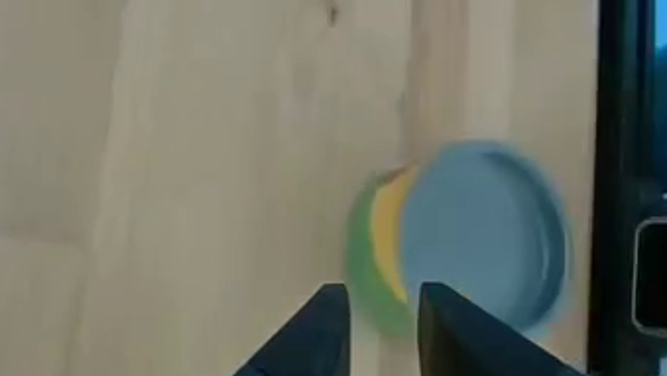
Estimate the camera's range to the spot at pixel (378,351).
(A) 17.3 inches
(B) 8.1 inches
(B)
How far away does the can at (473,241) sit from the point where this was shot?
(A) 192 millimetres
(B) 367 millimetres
(A)
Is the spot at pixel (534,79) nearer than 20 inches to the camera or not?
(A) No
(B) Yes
(B)
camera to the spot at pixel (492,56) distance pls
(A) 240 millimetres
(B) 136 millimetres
(A)
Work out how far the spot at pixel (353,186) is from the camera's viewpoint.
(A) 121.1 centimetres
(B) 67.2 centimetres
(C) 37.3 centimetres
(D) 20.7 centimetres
(D)
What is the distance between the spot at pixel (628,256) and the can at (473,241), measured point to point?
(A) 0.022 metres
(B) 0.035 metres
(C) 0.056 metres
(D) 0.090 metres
(D)
